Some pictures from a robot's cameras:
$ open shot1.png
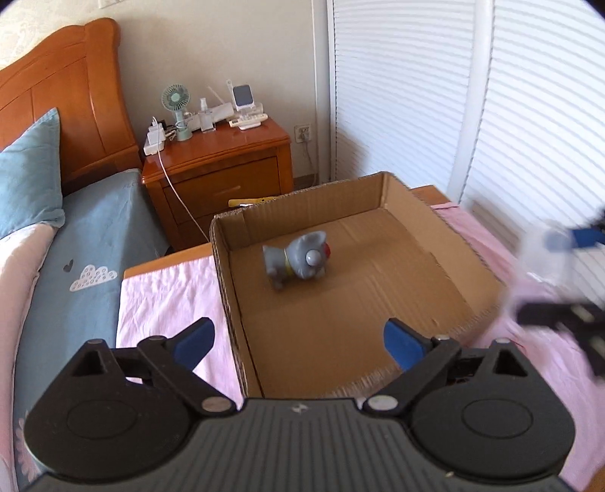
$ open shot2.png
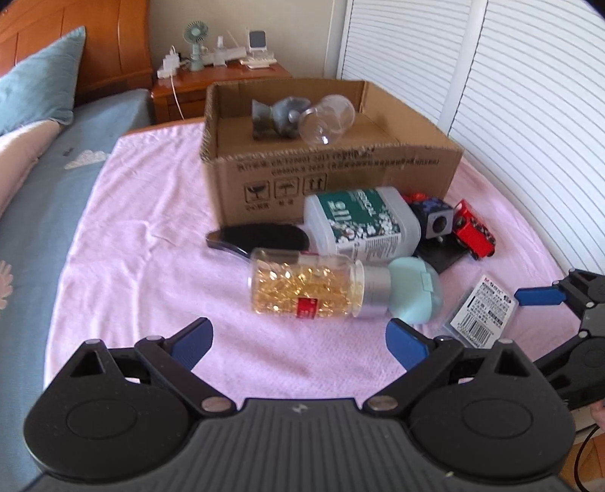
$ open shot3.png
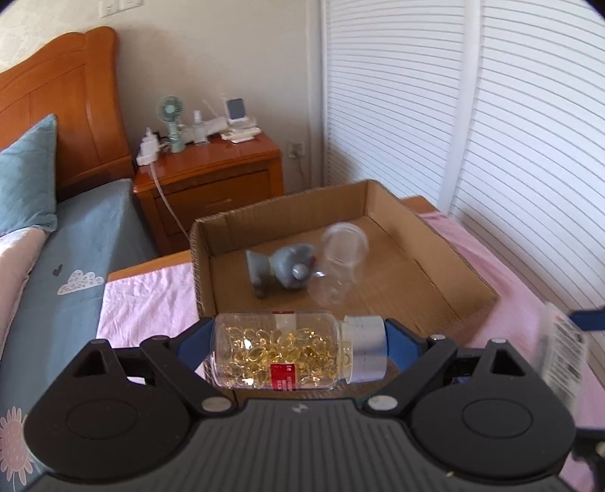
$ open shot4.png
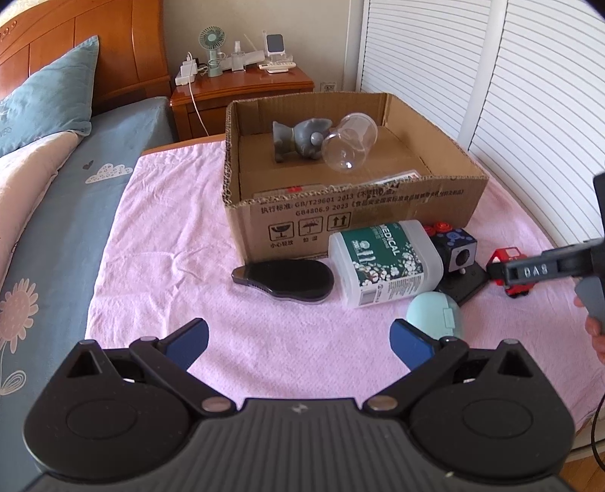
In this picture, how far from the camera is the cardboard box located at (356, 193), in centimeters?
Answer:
21.5
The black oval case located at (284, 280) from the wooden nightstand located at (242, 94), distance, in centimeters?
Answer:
78.2
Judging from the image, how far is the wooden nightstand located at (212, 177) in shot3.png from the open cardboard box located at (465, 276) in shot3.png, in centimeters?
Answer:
75.3
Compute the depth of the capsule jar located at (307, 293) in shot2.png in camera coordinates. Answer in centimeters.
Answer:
17.7
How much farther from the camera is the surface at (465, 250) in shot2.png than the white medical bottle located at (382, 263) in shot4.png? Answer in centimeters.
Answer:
4.1
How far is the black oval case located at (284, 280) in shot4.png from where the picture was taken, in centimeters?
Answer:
23.6
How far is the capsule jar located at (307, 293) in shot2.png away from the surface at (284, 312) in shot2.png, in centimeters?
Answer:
2.4
